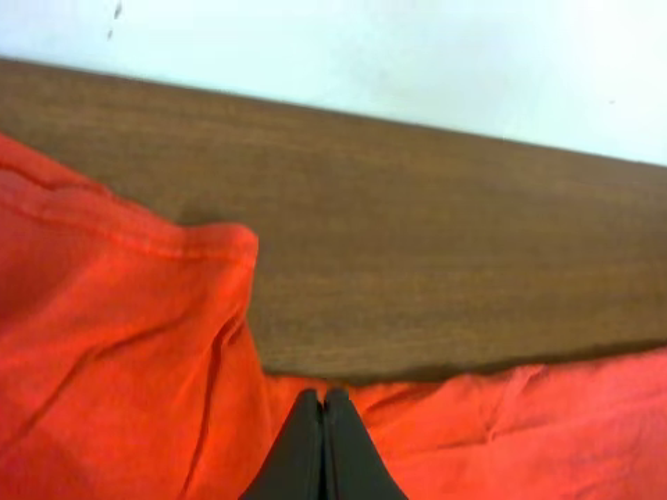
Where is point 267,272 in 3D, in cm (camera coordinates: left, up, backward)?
(2.8, -1.0, -19.1)

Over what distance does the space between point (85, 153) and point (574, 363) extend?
26.5 centimetres

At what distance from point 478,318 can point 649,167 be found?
0.24 meters

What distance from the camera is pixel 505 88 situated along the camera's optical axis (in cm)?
23.7

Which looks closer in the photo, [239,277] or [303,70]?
[239,277]

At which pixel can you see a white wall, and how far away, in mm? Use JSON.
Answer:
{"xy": [438, 57], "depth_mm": 207}

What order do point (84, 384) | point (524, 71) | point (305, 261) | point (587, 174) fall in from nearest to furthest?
point (84, 384), point (305, 261), point (524, 71), point (587, 174)

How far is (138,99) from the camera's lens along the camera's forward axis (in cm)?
18.9

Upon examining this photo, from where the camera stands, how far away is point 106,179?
173 mm

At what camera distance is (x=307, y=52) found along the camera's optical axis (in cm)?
19.2

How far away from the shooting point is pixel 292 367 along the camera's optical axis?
0.601ft

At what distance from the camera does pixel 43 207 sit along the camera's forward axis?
158 millimetres

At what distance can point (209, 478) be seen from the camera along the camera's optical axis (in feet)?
0.51

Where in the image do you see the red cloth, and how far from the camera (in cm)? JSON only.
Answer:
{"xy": [50, 320], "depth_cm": 14.9}

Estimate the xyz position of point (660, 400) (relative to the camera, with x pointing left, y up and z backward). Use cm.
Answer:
(-20.1, -9.3, -27.7)

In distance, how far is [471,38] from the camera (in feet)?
0.65

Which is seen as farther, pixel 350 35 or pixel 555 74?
pixel 555 74

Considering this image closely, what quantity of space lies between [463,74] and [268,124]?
98mm
